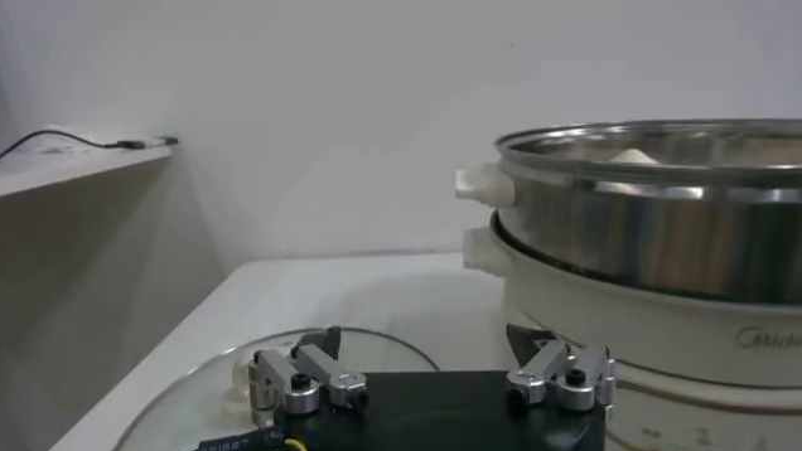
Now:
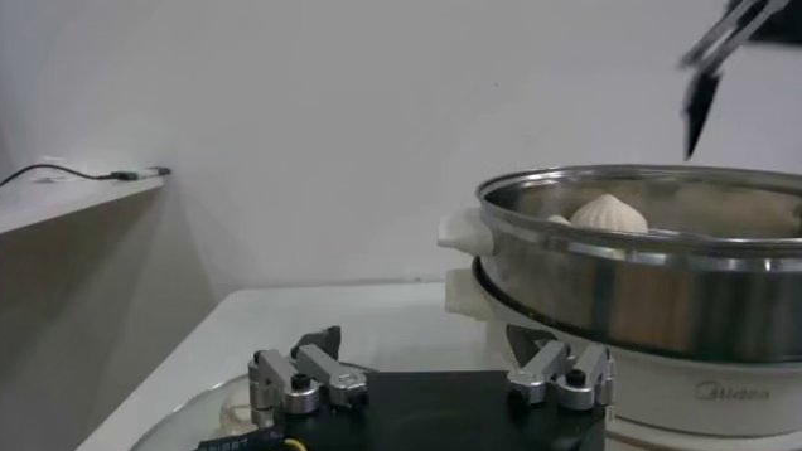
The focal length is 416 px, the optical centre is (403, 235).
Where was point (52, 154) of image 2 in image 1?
[58, 122]
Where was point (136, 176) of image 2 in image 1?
[143, 145]
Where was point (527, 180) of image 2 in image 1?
[548, 138]
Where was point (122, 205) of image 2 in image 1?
[131, 176]
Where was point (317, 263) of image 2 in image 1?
[327, 234]
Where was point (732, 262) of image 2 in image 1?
[776, 193]
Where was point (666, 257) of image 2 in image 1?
[703, 191]
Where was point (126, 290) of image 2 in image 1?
[137, 262]
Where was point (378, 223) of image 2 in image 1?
[390, 192]
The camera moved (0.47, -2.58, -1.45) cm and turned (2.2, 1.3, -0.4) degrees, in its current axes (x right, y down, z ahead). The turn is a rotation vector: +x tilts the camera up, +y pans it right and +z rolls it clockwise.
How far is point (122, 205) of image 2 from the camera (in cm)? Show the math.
In image 1: (131, 176)
Lens distortion: small
Without the rotation = (131, 176) rotated by (-2.2, -1.3, 0.4) degrees = (119, 189)
Parallax in y = 189 − 205 = -16 px
Pixels from centre = 189 − 235 = -46 px
Depth = (focal length × move down − pixels from centre × move ahead) ÷ parallax = (416 × (-2.58) − (-46) × (-1.45)) ÷ (-16) = (-1073.28 − 66.7) ÷ (-16) = -1139.98 ÷ (-16) = 71.2 cm
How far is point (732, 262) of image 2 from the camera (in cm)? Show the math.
In image 1: (776, 193)
Lens distortion: small
Without the rotation = (776, 193) rotated by (-2.2, -1.3, 0.4) degrees = (758, 212)
Parallax in y = 212 − 262 = -50 px
Pixels from centre = 212 − 235 = -23 px
Depth = (focal length × move down − pixels from centre × move ahead) ÷ parallax = (416 × (-2.58) − (-23) × (-1.45)) ÷ (-50) = (-1073.28 − 33.35) ÷ (-50) = -1106.63 ÷ (-50) = 22.1 cm
